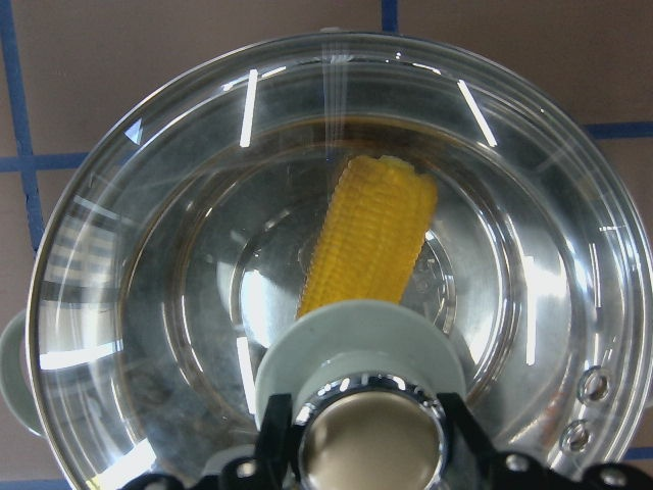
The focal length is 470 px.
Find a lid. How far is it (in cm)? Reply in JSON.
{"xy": [184, 204], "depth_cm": 20.7}
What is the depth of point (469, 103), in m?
0.183
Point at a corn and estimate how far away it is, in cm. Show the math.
Position in the image: (372, 240)
Endpoints: (321, 229), (416, 260)
Size in the image = sqrt((416 - 321)^2 + (260 - 229)^2) = 100 px
True size: about 4.9 cm
Depth = focal length * true size / size in the image = 470 * 4.9 / 100 = 23.0 cm
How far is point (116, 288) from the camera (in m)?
0.197
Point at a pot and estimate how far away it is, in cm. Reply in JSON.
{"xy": [153, 255], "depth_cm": 21.2}
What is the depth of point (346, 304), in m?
0.151
